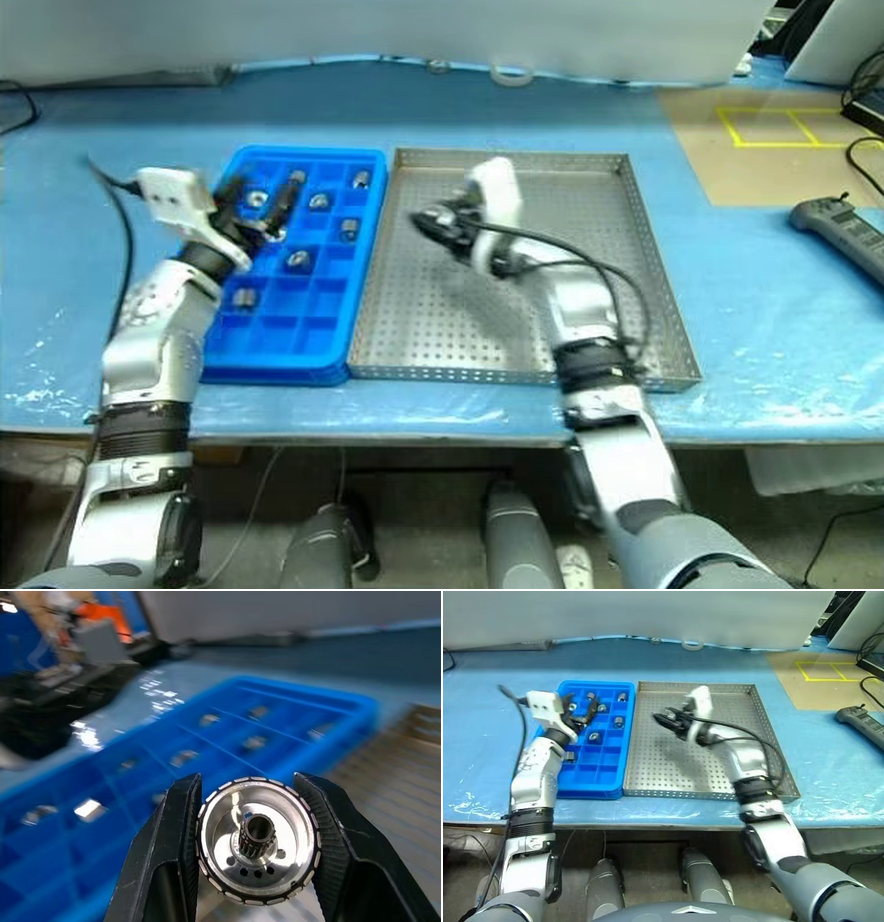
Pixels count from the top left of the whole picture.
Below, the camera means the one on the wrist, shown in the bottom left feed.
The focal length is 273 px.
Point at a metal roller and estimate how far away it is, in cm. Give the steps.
Position in the image: (257, 841)
Endpoints: (258, 777), (258, 905)
Span in pixels = 905 - 777 = 128 px
True span ≈ 3.5 cm
Distance from the camera = focal length × true span / span in pixels = 273 × 3.5 / 128 = 7.5 cm
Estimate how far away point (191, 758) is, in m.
0.288
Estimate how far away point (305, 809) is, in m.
0.078
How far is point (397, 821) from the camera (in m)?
0.203
